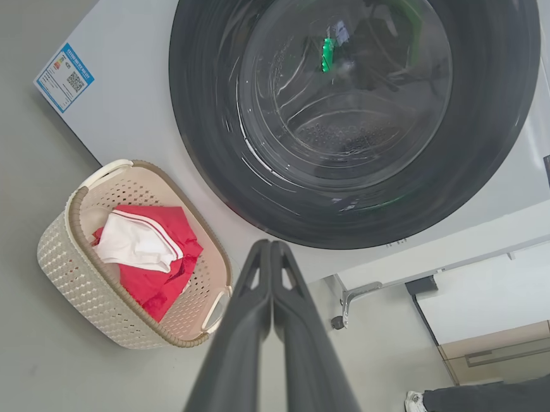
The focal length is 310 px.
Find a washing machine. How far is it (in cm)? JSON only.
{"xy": [364, 110], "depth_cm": 46.4}
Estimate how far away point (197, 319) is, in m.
0.53
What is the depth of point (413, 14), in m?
0.39
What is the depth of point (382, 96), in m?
0.45
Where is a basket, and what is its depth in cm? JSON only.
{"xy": [131, 182], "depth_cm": 50.8}
